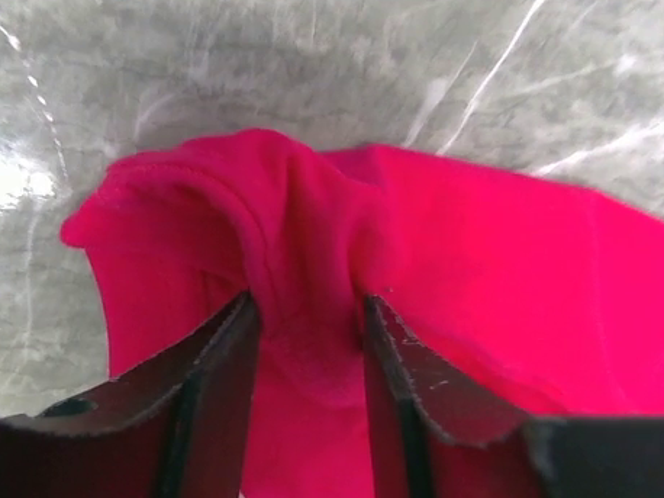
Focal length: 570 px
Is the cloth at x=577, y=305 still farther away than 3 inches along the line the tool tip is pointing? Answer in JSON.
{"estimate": false}
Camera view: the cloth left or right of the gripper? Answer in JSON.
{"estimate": "right"}
